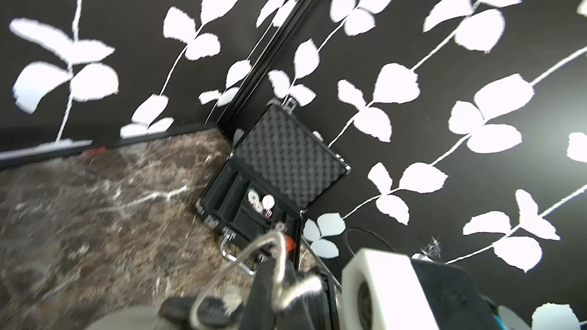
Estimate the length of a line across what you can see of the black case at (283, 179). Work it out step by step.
Physical span ≈ 36.8 cm
Edge pixels: (229, 259), (314, 135)
Span in pixels = √((314 − 229)² + (259 − 135)²) = 150 px
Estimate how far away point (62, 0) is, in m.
0.294
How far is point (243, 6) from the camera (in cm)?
51.9
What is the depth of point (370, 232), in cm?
68.1
